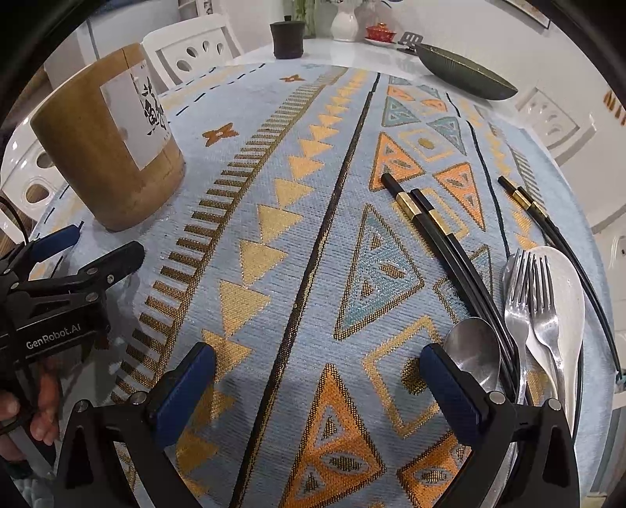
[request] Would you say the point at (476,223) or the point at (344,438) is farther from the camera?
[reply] The point at (476,223)
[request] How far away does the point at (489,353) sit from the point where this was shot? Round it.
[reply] 0.10 metres
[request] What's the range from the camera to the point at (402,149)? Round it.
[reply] 0.18 metres
